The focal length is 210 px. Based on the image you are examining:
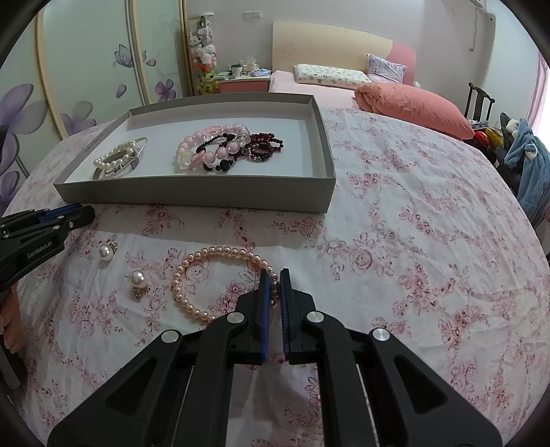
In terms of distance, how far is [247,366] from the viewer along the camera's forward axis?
0.312 ft

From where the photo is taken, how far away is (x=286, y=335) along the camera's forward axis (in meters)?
0.072

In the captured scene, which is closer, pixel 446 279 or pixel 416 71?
pixel 446 279

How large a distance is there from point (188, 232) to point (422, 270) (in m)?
0.181

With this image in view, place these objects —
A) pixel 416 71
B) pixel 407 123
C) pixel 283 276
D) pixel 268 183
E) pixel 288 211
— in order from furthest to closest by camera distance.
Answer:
pixel 416 71 > pixel 407 123 > pixel 288 211 > pixel 268 183 > pixel 283 276

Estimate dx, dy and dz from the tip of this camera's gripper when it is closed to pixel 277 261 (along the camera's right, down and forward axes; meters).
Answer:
(0.001, -0.012, 0.009)

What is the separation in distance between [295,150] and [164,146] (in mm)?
167

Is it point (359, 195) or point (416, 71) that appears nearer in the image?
point (359, 195)

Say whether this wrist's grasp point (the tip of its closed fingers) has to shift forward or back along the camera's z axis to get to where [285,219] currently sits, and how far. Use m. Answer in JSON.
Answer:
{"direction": "forward", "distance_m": 0.031}

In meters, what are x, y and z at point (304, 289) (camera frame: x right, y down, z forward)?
(0.018, 0.041, 0.126)

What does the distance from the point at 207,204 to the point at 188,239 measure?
0.033 m

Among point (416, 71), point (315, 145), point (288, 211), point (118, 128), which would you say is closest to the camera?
point (288, 211)

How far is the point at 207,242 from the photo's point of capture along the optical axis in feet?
0.483

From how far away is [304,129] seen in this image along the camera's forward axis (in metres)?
0.256

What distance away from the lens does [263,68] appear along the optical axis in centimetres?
170.1

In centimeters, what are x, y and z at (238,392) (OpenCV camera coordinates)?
(-2.0, 9.0, 8.5)

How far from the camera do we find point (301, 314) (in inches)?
3.28

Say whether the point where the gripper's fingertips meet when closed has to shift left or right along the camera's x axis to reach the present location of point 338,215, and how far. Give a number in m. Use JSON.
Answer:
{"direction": "right", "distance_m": 0.049}

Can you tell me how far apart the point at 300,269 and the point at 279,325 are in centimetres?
3.9

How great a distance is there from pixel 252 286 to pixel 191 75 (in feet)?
7.713

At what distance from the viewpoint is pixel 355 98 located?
4.015ft

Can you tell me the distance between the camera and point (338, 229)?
0.510ft

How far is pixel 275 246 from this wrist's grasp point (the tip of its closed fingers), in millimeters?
26

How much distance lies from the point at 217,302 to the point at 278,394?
66 mm

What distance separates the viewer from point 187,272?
0.131 metres

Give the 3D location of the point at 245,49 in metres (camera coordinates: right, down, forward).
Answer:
(-0.293, -1.709, 1.557)
